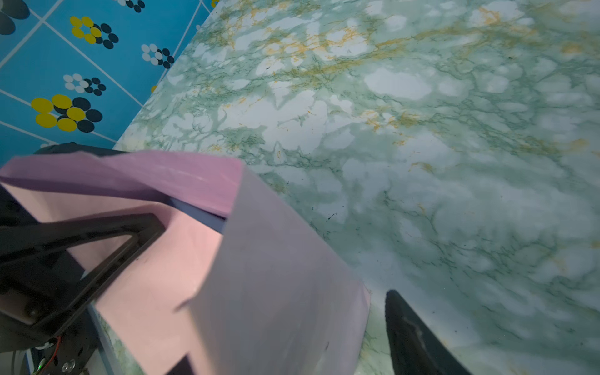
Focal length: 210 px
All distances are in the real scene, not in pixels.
The direct distance between the spot at [406, 317] and the spot at [517, 102] works out to 243 millimeters.
The direct distance between the spot at [381, 51] and the spot at [464, 184] works out to 202 millimeters.
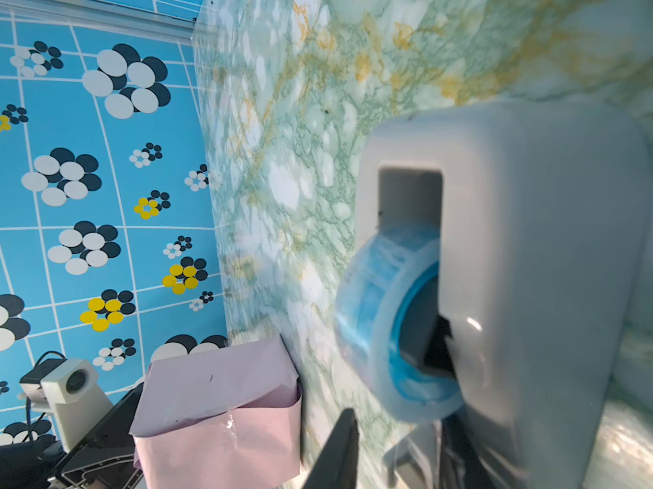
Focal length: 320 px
The direct distance between the spot at [161, 248] and the spot at [249, 362] works out to 614 millimeters.
The direct distance between the spot at [280, 272] and the spot at [452, 203] works out to 314 millimeters.
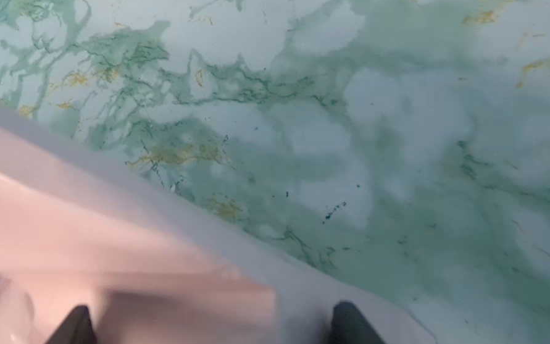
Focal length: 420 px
The direct distance between the spot at [427, 277] and the spot at [507, 282] works out to 27 millimeters.
The direct distance between the spot at [196, 31] and the spot at [253, 150] works out to 94 millimeters.
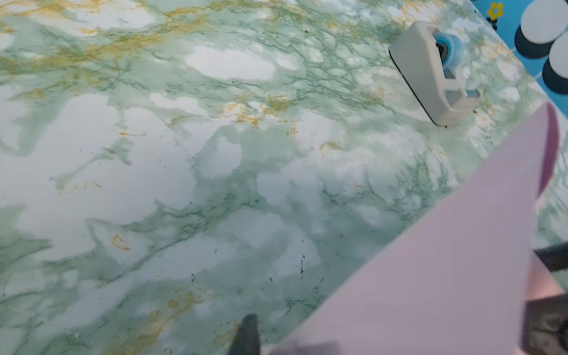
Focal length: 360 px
The direct distance between the spot at [106, 208] and the spot at [312, 325] works out to 181 millimeters.
The direct distance between the spot at [187, 278] and the spot at [432, 1] works out to 577 millimeters.
